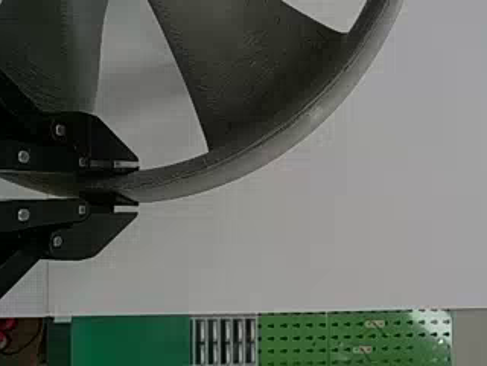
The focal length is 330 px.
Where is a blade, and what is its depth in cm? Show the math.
Position in the image: (253, 49)
Edges: (183, 75), (314, 21)
Size in the image = √((314 - 183)² + (75 - 21)²) = 142 px
Real size ≈ 6.8 cm
Distance = focal length × real size / size in the image = 330 × 6.8 / 142 = 15.8 cm
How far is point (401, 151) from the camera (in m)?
0.404
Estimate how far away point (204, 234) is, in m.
0.393
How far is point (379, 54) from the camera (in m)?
0.404
